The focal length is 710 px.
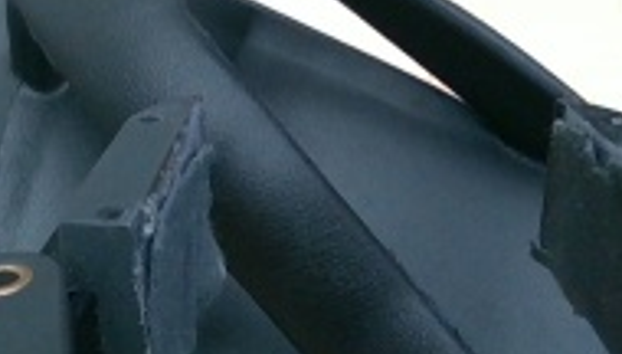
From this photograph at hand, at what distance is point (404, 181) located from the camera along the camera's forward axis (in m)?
0.172

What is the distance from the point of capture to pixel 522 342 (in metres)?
0.161

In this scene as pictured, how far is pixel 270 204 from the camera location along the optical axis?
0.121 m

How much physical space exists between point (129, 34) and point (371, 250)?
57 millimetres

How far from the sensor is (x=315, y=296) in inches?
4.85

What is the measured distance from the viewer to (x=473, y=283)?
0.541 feet

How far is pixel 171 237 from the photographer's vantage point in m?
0.084

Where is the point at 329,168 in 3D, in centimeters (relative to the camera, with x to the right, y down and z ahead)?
(0.4, -0.2, 16.9)

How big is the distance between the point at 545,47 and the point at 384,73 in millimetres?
79

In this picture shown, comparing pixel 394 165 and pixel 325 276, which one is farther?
pixel 394 165

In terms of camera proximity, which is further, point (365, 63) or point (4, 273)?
point (365, 63)

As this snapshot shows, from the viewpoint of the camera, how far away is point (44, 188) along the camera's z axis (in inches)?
6.01

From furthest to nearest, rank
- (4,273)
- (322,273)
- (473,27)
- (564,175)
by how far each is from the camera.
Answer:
(473,27) > (322,273) > (564,175) > (4,273)

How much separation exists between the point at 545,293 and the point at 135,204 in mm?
120

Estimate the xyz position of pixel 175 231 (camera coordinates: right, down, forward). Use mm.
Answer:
(-16, 6, 85)

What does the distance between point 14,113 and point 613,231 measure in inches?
5.02

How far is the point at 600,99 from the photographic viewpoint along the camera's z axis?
0.228 metres

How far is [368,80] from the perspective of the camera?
0.177 meters

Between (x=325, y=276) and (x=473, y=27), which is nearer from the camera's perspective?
(x=325, y=276)

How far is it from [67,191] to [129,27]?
4.6cm

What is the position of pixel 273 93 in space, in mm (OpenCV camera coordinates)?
(-9, -20, 172)

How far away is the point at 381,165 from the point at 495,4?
0.305 ft

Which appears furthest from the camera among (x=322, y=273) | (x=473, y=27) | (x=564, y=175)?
(x=473, y=27)
